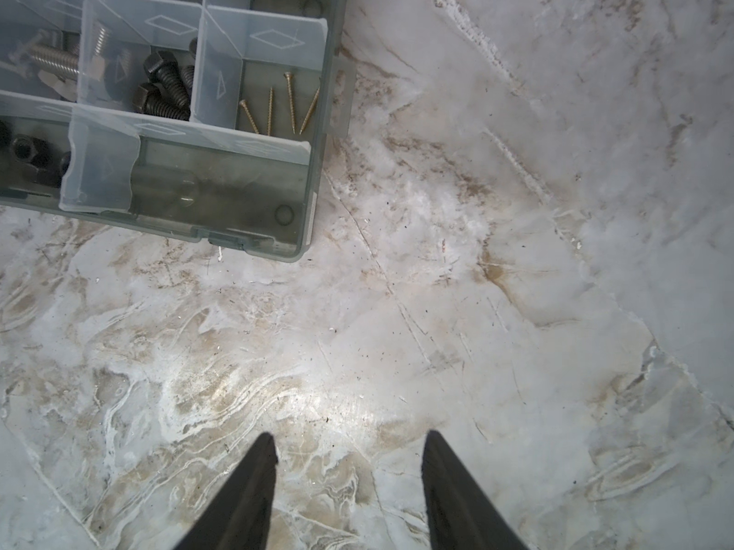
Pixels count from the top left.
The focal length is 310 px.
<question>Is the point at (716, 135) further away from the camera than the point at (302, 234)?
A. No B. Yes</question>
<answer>B</answer>
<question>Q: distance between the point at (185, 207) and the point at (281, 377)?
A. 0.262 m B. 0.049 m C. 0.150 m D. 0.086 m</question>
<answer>C</answer>
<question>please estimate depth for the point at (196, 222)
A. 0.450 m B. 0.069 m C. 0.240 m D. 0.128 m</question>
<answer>C</answer>
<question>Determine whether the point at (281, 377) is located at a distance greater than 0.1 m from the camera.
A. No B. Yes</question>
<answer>B</answer>
